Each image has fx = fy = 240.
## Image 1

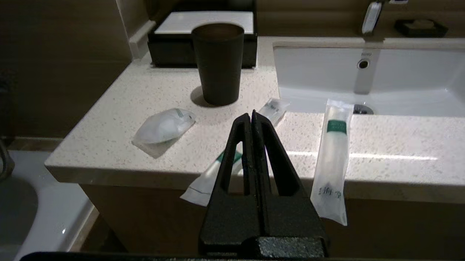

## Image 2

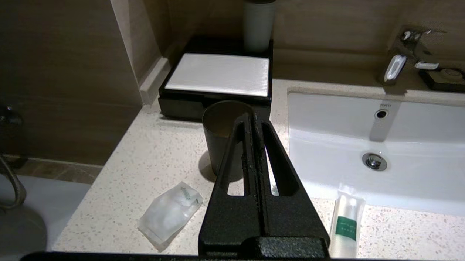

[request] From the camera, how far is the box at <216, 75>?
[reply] It's about 0.484 m away.
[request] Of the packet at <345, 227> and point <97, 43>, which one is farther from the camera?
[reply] That's point <97, 43>.
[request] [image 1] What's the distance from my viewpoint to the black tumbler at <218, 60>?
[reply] 0.333 m.
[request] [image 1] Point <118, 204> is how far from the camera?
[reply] Roughly 0.367 m.
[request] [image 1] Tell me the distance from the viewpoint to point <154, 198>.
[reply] It's roughly 0.340 m from the lens.
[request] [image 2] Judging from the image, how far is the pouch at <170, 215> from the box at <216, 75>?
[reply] I'd say 0.283 m.
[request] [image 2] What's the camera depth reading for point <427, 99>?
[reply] 0.539 m or so.
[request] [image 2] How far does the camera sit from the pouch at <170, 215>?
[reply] 0.321 m from the camera.
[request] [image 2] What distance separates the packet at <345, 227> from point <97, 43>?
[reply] Somewhere around 0.497 m.
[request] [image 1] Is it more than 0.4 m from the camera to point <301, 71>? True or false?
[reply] true
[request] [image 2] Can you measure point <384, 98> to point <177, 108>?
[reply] approx 0.462 m
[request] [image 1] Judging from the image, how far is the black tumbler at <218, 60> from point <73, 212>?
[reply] Estimated: 0.448 m.
